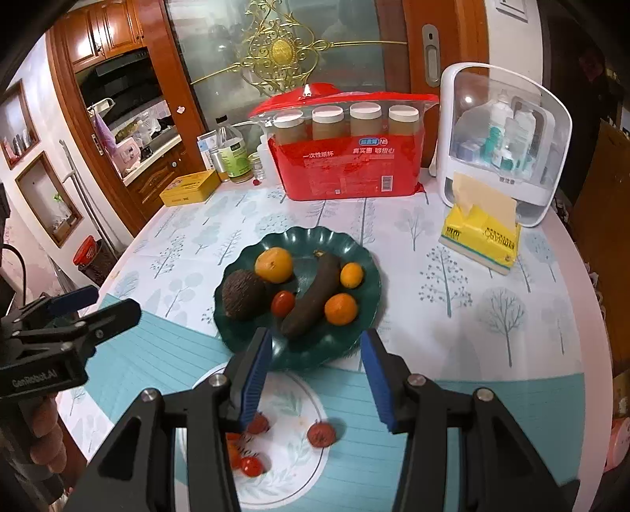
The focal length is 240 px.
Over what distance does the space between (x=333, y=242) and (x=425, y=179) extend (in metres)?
0.306

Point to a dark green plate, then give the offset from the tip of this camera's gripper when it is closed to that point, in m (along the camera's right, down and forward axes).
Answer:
(236,338), offset (-0.109, 0.054, 0.174)

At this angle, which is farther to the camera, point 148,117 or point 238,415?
point 148,117

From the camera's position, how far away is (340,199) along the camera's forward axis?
0.486 metres

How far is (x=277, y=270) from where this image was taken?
0.333 meters

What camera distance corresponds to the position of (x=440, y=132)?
35.8cm

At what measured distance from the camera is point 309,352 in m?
0.283

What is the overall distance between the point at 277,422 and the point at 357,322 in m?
0.160

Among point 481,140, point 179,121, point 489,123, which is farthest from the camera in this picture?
point 179,121

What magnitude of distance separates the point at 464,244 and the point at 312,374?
30.0 cm

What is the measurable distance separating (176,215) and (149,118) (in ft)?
4.460

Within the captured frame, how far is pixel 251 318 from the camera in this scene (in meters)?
0.329

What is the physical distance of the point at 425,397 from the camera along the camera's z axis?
6.8cm

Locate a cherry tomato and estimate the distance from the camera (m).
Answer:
[282, 303], 0.307 m

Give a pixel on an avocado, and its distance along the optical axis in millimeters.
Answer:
(243, 294), 305 millimeters

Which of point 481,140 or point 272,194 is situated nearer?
point 481,140

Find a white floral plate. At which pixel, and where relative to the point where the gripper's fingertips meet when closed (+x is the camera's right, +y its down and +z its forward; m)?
(291, 464), offset (-0.029, 0.181, 0.077)

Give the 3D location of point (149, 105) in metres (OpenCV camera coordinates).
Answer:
(-1.491, -1.479, 1.373)

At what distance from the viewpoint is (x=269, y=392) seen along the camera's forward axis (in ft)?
0.876

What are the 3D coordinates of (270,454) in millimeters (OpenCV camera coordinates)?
(-53, 212, 216)

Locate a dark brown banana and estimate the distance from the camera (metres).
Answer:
[312, 297], 0.302 metres

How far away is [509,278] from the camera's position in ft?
0.981
